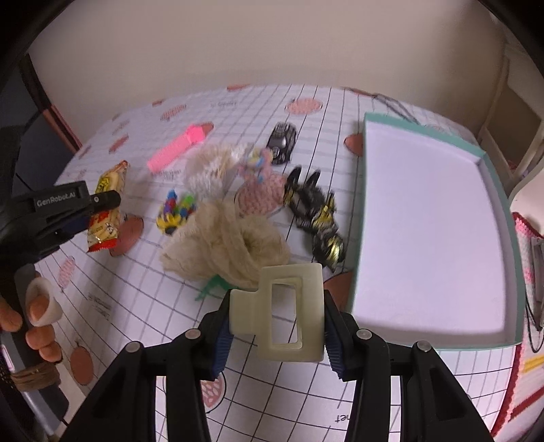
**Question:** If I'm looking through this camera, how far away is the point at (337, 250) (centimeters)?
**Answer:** 18.4 cm

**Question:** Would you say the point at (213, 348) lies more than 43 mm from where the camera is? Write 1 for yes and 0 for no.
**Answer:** 1

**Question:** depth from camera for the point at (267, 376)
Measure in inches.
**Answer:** 6.0 in

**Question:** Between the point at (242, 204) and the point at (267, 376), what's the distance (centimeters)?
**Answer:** 18.3 cm

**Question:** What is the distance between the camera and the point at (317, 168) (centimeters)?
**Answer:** 24.7 cm

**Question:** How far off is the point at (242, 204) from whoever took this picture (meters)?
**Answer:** 0.238 m

